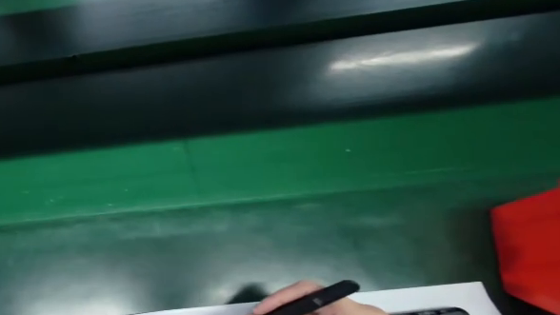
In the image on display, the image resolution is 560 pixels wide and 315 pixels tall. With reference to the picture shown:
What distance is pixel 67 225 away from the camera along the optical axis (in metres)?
0.24

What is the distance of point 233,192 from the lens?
32.9 centimetres

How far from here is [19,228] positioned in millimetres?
224

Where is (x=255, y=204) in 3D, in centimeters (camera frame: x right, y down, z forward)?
(-1.8, 6.0, 32.7)

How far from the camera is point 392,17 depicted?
2.852 ft

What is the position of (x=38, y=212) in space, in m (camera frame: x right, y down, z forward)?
(-0.225, 0.065, 0.243)

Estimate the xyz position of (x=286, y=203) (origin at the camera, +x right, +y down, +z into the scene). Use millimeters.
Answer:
(8, 58, 338)

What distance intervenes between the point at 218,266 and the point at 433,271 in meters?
0.17

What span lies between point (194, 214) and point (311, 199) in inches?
4.52

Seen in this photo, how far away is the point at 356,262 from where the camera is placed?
0.32 meters

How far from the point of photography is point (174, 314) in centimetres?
22.4

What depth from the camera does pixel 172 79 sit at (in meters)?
0.51

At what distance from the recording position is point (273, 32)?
654 mm

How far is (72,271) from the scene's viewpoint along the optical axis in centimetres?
21.6
